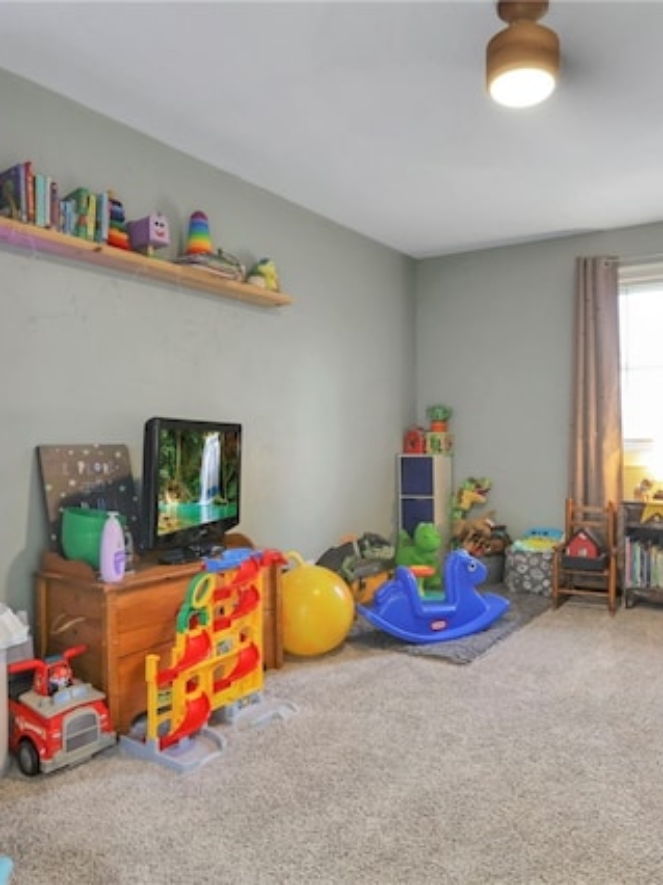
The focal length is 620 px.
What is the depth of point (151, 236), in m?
2.746
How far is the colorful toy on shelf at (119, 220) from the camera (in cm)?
268.2
